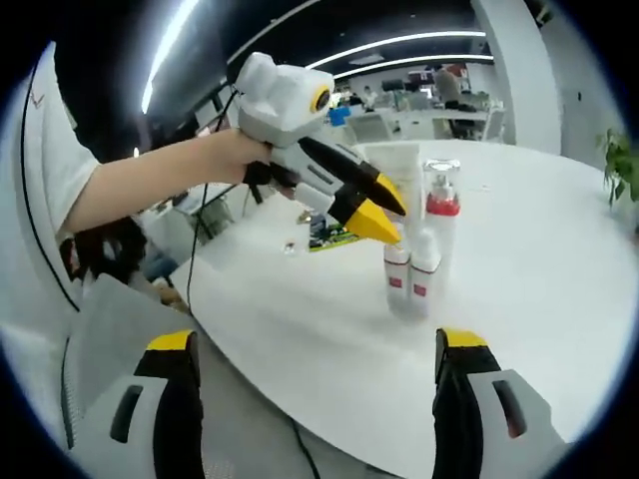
(1) Tell me the distance between the camera and point column 428, row 95. (Unit: centimetres)
Solution: 312.7 cm.
(2) Who is nearer to the camera, point column 144, row 182 or point column 218, row 261?
Solution: Point column 144, row 182.
(3) Along the viewing direction, how far away is point column 209, row 99 in centimetres?
Solution: 51.4 cm.
(4) In the actual world, point column 428, row 95 is how far from point column 144, row 182 in centimetres?
Solution: 484.4 cm.
(5) Now find how far point column 202, row 194 is from point column 364, row 295. (Unit: centimetres)
Solution: 68.6 cm.
(6) Is it point column 202, row 194 or point column 379, row 376 that's closer to the camera?
Solution: Point column 379, row 376.
(7) At what distance from the camera does point column 364, row 295 appear in centimetres?
Solution: 28.8 cm.
(8) Give me the direct distance from point column 379, row 376 to point column 209, row 99. (Unit: centimetres)
Solution: 80.8 cm.
